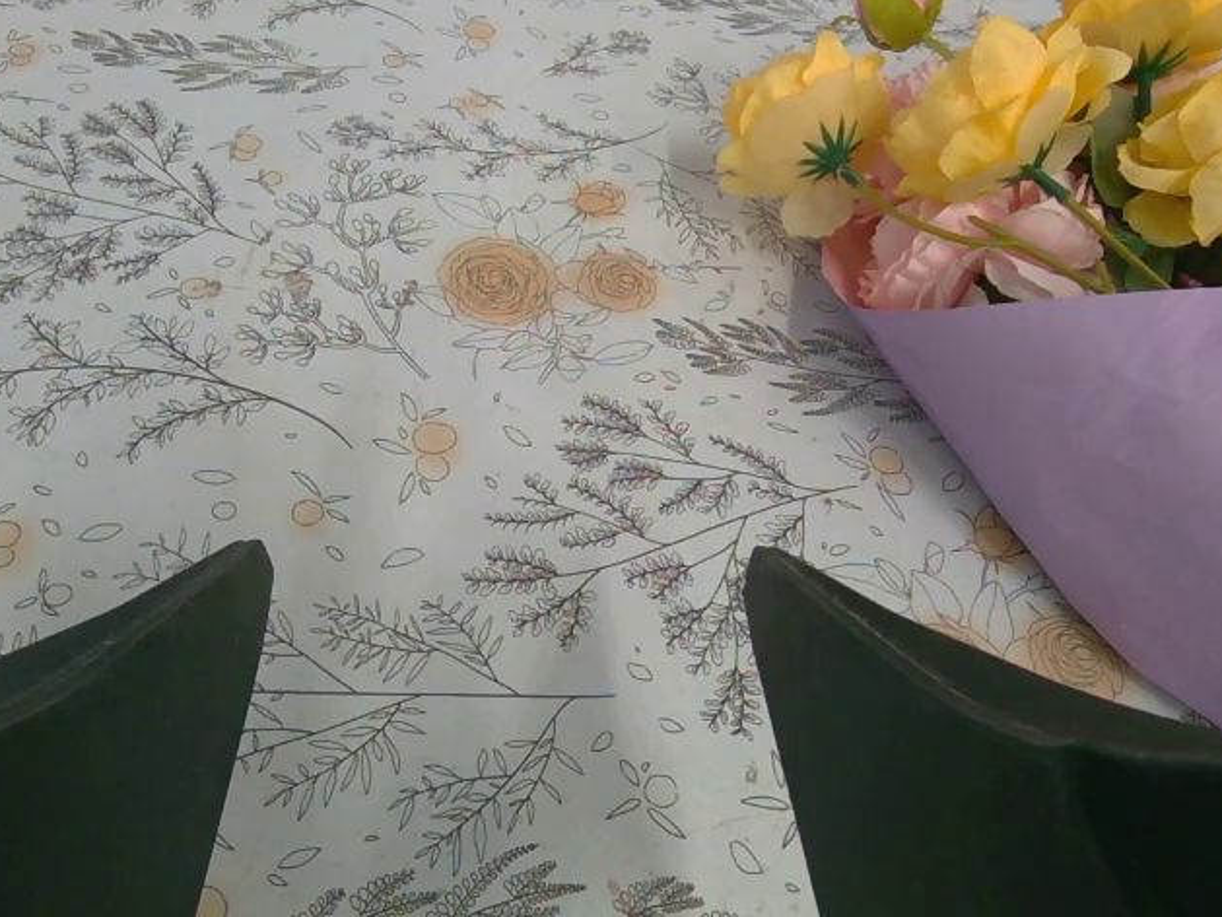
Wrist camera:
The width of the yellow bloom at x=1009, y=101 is 0.06 m.
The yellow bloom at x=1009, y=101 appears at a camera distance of 0.22 m.
